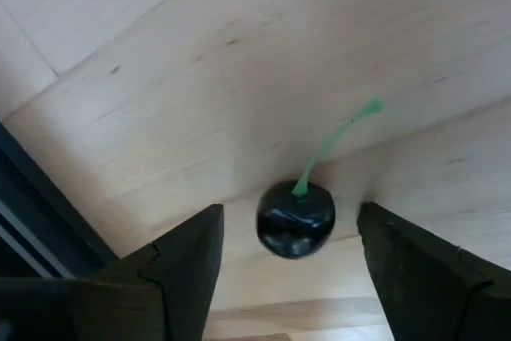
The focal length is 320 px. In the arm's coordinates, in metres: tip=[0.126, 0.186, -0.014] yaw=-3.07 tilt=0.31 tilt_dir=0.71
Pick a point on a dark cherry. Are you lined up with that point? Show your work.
Dark cherry: at (294, 219)
Going straight down, the gripper lands at: (290, 220)
Error right in the picture: about 0.003 m
Error up in the picture: about 0.014 m
Picture right, in the arm's axes = (cos(yaw), sin(yaw)) = (cos(-3.07), sin(-3.07)) = (-0.997, -0.072)
Picture up, in the arm's axes = (-sin(yaw), cos(yaw)) = (0.072, -0.997)
Move = error right * picture right + error up * picture up = 0.003 * (-0.997, -0.072) + 0.014 * (0.072, -0.997) = (-0.002, -0.014) m
Goal = tip + move = (0.126, 0.186) + (-0.002, -0.014) = (0.124, 0.172) m
Distance to move = sqrt((-0.002)^2 + (-0.014)^2) = 0.014 m
Lined up (within 0.02 m)? 0.014 < 0.02, so yes
